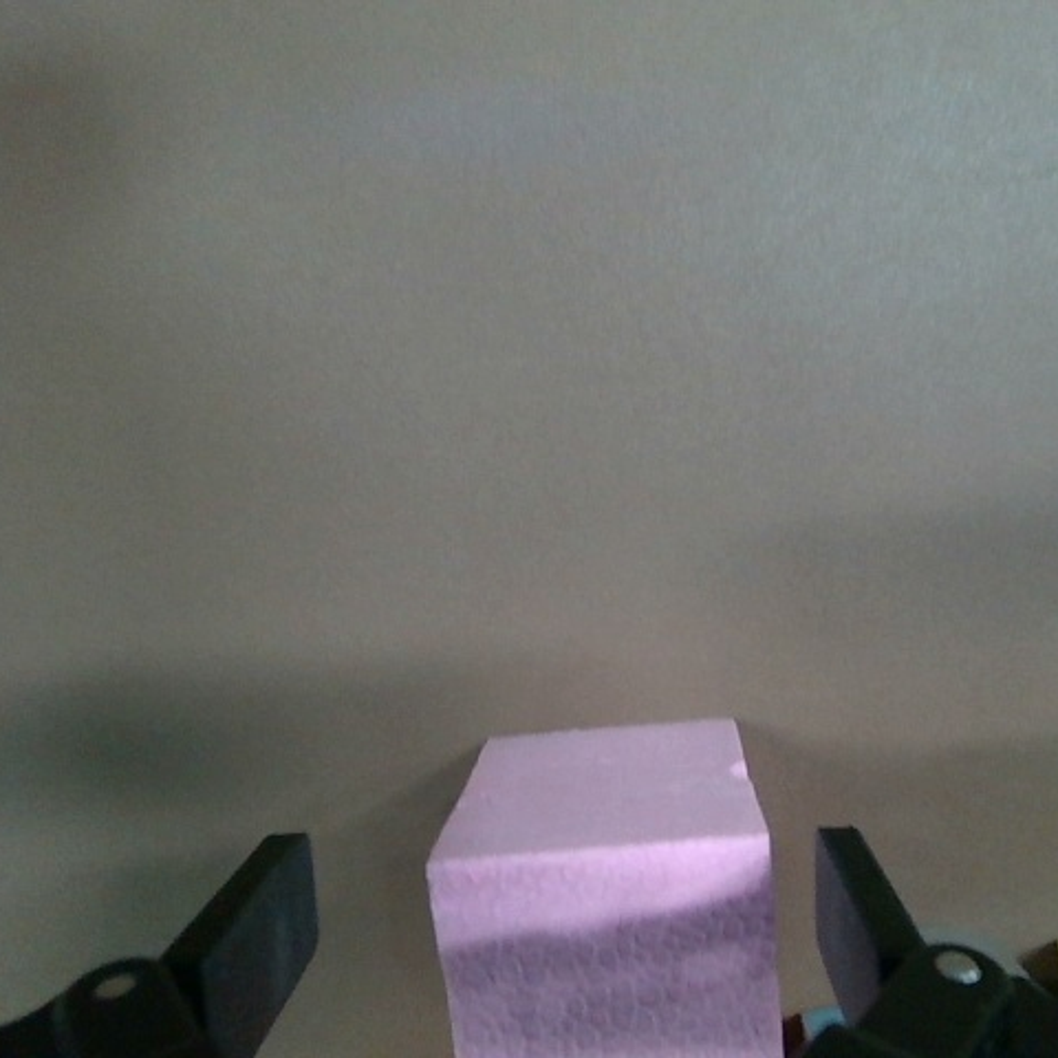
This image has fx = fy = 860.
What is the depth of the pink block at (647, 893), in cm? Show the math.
True size ≈ 5.8 cm
Opposite edges: (432, 906), (771, 887)
Size in the image = sqrt((771 - 432)^2 + (906 - 887)^2) = 340 px
Depth = focal length * true size / size in the image = 860 * 5.8 / 340 = 14.7 cm
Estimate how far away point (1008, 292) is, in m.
0.193
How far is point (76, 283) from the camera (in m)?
0.197
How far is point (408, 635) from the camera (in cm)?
20.3
